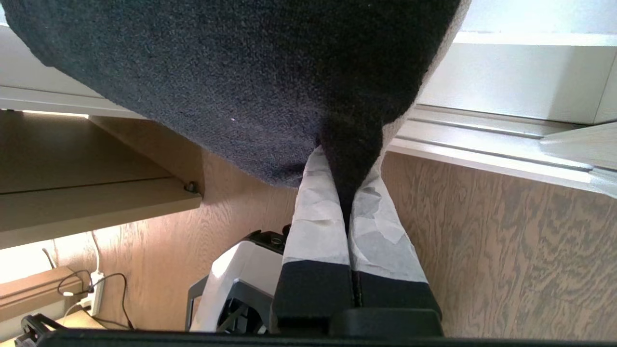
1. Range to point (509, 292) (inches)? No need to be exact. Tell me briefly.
The range from the camera to point (509, 292) is 27in.
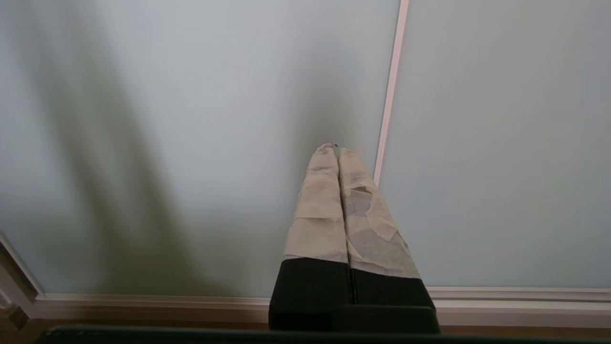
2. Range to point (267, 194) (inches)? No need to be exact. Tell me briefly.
The range from the camera to point (267, 194) is 27in.
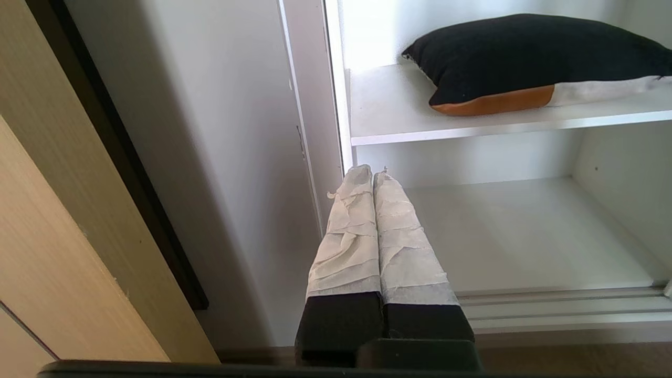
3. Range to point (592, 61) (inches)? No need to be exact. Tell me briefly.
The range from the camera to point (592, 61) is 24in.
